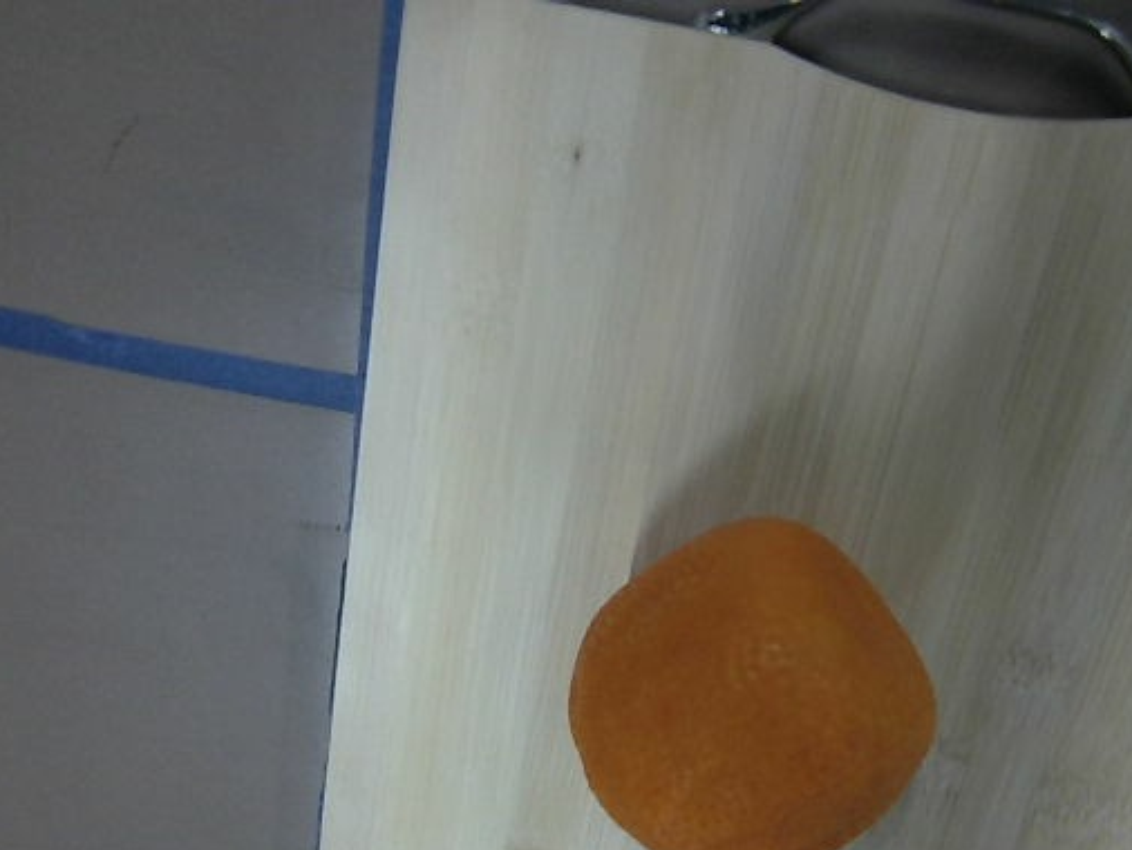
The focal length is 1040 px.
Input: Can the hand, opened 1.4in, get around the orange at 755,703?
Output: No
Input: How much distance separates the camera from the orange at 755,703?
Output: About 19.6cm
